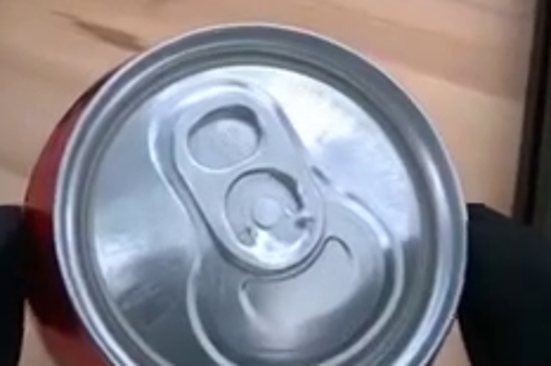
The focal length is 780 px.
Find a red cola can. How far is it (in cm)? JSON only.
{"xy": [247, 206], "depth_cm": 9.6}
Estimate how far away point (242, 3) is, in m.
0.252
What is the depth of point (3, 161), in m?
0.226
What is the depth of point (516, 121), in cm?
24.9
